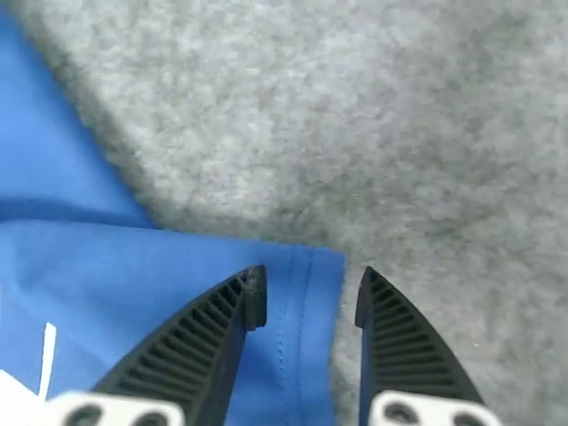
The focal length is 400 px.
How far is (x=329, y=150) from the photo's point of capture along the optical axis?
0.438 feet

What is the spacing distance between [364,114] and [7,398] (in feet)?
0.535

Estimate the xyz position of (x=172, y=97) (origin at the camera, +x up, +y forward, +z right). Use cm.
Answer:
(3.8, 13.3, -4.0)

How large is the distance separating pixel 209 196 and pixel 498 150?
0.097 meters

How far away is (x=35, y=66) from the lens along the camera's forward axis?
0.130 m

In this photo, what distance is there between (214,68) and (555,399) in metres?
0.165

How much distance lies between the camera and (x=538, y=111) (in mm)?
131

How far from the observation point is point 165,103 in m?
0.133

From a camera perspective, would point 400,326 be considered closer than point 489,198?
Yes

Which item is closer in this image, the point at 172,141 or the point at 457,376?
the point at 457,376

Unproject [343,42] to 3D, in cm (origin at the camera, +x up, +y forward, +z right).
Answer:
(5.5, 13.0, 1.6)

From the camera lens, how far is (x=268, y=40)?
13.0cm

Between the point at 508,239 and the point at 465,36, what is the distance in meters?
0.068

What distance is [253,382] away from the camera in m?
0.134

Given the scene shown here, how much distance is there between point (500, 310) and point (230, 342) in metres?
0.095

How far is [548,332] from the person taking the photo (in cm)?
13.9

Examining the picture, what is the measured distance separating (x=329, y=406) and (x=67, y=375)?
9.3 cm

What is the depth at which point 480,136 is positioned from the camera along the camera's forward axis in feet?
0.433

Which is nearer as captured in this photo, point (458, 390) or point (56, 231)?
point (458, 390)

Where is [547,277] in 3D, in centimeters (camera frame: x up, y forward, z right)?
(-2.2, 13.7, 8.7)

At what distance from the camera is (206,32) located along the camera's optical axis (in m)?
0.130
